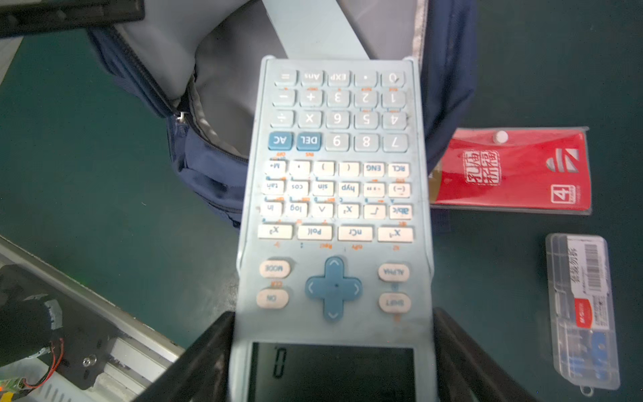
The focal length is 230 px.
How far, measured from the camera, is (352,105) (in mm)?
110

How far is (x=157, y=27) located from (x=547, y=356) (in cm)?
40.9

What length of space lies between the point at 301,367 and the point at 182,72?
186mm

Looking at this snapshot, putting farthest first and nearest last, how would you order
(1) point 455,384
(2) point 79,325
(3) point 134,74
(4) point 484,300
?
(2) point 79,325 > (4) point 484,300 > (3) point 134,74 > (1) point 455,384

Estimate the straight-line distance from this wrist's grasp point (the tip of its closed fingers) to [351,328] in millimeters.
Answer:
13

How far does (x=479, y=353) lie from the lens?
69mm

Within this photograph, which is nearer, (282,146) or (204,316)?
(282,146)

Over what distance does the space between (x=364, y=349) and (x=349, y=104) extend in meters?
0.100

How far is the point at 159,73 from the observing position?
0.147 meters

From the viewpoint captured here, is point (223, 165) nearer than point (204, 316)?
Yes

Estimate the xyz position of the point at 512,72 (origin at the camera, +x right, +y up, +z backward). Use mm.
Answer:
(220, 136, -259)

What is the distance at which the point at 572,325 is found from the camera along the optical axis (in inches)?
8.48

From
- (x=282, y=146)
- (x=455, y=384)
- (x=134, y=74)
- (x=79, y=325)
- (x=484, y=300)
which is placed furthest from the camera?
(x=79, y=325)

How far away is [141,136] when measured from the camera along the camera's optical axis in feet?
1.047

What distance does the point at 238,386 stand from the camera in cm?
8.2

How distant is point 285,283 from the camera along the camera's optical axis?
0.092 metres

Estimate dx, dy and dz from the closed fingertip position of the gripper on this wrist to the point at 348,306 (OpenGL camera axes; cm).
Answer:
(1.0, 1.1, 0.4)

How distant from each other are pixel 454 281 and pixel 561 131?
0.189 meters

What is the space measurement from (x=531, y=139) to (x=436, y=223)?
0.133 metres

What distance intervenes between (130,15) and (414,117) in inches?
6.19

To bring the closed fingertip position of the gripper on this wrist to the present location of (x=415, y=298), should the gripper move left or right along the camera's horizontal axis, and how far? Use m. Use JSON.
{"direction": "right", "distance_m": 0.037}

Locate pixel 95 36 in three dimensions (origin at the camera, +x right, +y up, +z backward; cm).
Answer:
(-12.3, 8.3, -12.2)

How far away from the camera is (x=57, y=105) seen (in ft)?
1.145

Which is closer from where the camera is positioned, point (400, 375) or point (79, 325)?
point (400, 375)

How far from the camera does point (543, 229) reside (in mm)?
236

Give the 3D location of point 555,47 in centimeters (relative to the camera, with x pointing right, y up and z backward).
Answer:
(26.8, 16.3, -25.7)

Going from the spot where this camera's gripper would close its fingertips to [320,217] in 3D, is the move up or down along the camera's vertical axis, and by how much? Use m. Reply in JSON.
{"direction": "up", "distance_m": 0.043}
